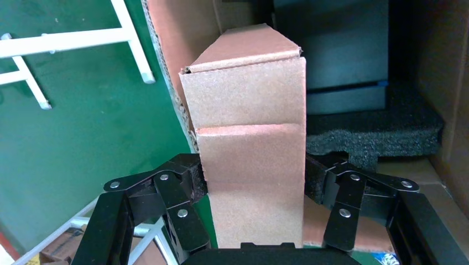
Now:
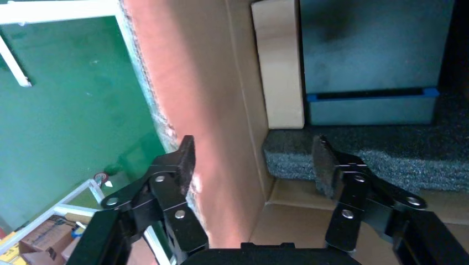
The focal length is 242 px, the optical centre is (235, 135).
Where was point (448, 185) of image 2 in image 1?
[396, 151]
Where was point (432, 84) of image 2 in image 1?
[384, 78]
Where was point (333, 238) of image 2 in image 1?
on the gripper
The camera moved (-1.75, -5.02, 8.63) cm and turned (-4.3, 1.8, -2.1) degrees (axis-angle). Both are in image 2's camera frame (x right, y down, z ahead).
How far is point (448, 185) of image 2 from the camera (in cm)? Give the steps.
In image 1: (396, 151)
Lens distortion: small
Without the rotation = (396, 151) rotated by (4.3, -1.8, 2.1) degrees = (384, 138)
Shift in x = 384 − 448 = -64 px
Pixels from centre = 384 − 235 = 149 px
Depth = (focal length × move right − pixels from centre × move ahead) / shift = (242 × (-1.75) − 149 × 8.63) / (-64) = (-423.5 − 1285.87) / (-64) = -1709.37 / (-64) = 26.7 cm
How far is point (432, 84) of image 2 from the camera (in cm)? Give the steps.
In image 1: (384, 78)
Lens distortion: small
Without the rotation = (384, 78) rotated by (4.3, -1.8, 2.1) degrees = (379, 65)
Shift in x = 379 − 432 = -53 px
Pixels from centre = 379 − 235 = 144 px
Depth = (focal length × move right − pixels from centre × move ahead) / shift = (242 × (-1.75) − 144 × 8.63) / (-53) = (-423.5 − 1242.72) / (-53) = -1666.22 / (-53) = 31.4 cm
